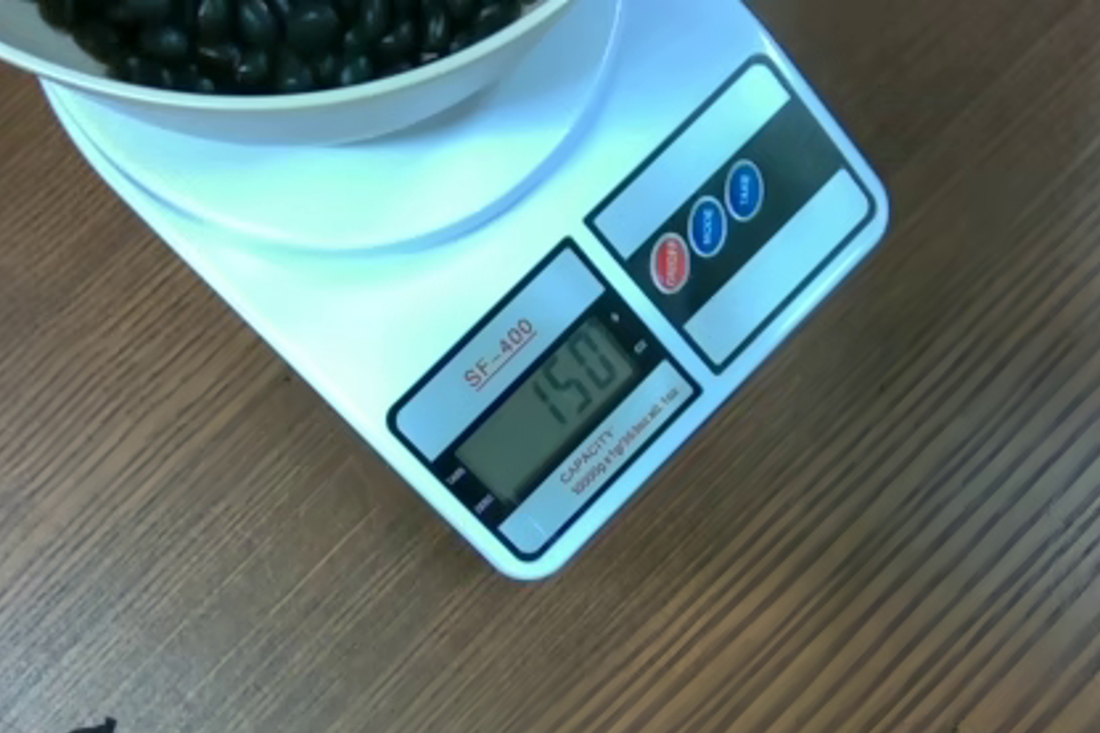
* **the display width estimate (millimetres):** 20
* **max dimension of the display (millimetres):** 51
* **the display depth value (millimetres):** 227
